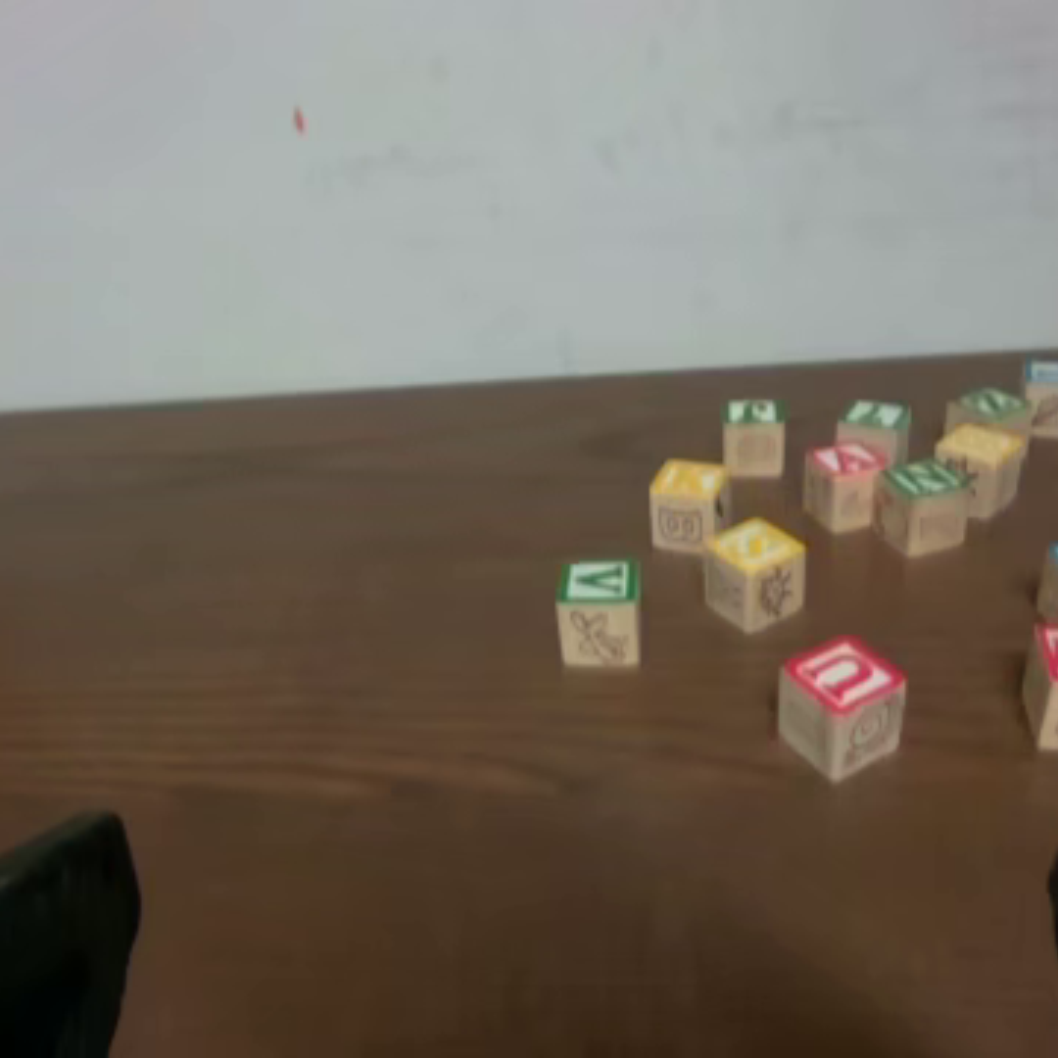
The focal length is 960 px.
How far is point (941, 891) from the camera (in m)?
0.276
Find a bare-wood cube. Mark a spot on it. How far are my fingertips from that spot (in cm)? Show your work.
Where the fingertips would meet: pixel (577, 867), depth ≈ 9.5 cm
Bare-wood cube: pixel (844, 686), depth ≈ 30.8 cm
Forward = object depth - fingertip depth = 30.8 - 9.5 = 21.3 cm
Right of the fingertips ≈ 8.4 cm
Down from the fingertips ≈ 1.7 cm
Total distance = sqrt(forward^2 + right^2 + down^2) = sqrt(21.3^2 + 8.4^2 + 1.7^2) = 23.0 cm
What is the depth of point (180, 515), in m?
0.507
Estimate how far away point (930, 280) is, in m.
0.580
